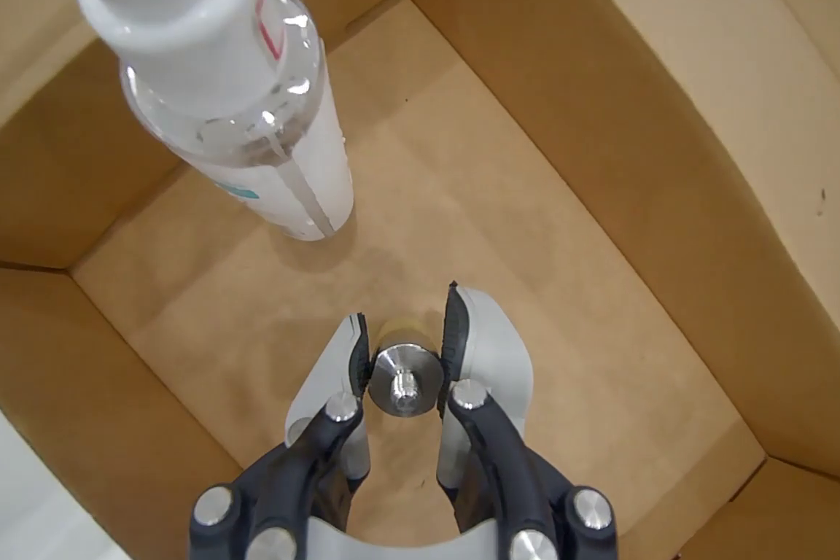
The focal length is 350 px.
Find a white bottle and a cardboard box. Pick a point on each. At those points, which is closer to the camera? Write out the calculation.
White bottle: at (221, 52), depth ≈ 5.1 cm
Cardboard box: at (652, 149), depth ≈ 12.0 cm
Comparison: 5.1 < 12.0
Answer: white bottle
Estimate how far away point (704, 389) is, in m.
0.173
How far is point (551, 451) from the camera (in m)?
0.168
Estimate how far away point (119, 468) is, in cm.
11.0
